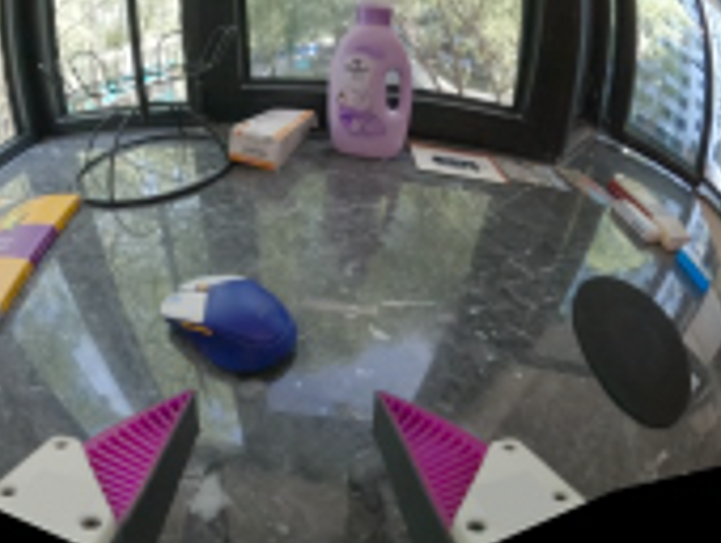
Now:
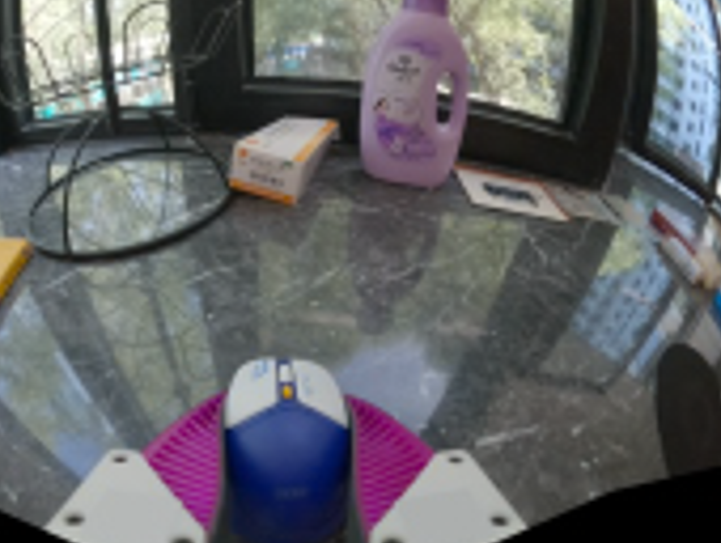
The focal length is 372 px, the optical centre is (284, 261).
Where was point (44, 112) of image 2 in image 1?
[76, 106]
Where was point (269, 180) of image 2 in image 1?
[256, 152]
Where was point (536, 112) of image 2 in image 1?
[489, 98]
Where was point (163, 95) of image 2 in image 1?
[176, 94]
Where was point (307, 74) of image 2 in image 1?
[299, 74]
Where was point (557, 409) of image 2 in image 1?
[456, 295]
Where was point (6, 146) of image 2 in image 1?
[42, 135]
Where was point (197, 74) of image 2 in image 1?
[205, 77]
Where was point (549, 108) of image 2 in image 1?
[501, 94]
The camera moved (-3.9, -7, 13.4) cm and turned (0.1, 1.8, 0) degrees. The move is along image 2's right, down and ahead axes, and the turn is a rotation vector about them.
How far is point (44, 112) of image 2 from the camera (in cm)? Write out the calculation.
Match in image 1: (76, 106)
Lens distortion: too large to triangulate
Estimated depth ≈ 60.1 cm
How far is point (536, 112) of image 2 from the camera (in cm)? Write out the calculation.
Match in image 1: (489, 98)
Lens distortion: too large to triangulate
Estimated depth ≈ 48.0 cm
